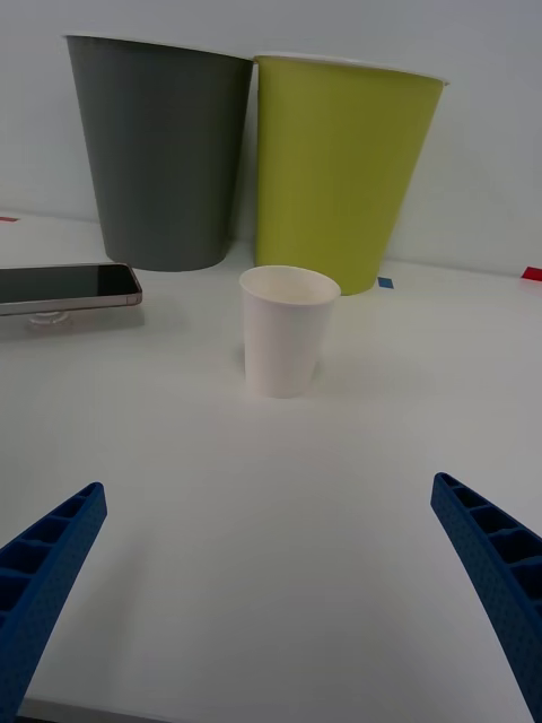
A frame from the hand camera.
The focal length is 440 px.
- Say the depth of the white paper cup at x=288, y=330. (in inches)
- 11.6 inches
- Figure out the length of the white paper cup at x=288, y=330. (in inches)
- 3.9 inches
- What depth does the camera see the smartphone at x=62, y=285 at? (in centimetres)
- 37.8 centimetres
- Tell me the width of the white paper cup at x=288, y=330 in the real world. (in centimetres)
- 5.9 centimetres
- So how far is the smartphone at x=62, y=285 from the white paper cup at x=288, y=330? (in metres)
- 0.212 metres
